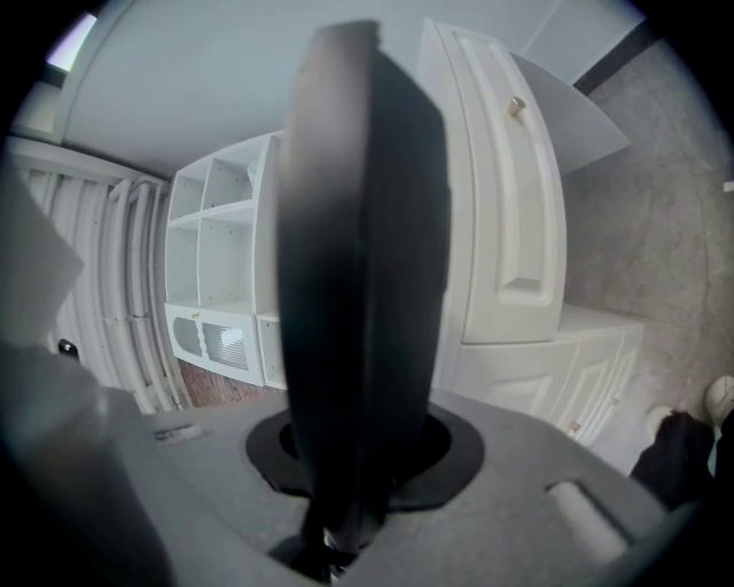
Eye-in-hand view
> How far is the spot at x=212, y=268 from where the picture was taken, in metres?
It's roughly 0.634 m from the lens.
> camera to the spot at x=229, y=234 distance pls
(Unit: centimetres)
Around 70.9 cm.
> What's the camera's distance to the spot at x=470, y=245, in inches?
I'd estimate 5.9 in.
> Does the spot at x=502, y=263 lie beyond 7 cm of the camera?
yes
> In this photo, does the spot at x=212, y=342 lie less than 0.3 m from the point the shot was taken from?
no
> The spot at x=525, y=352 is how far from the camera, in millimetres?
Maybe 166 mm.
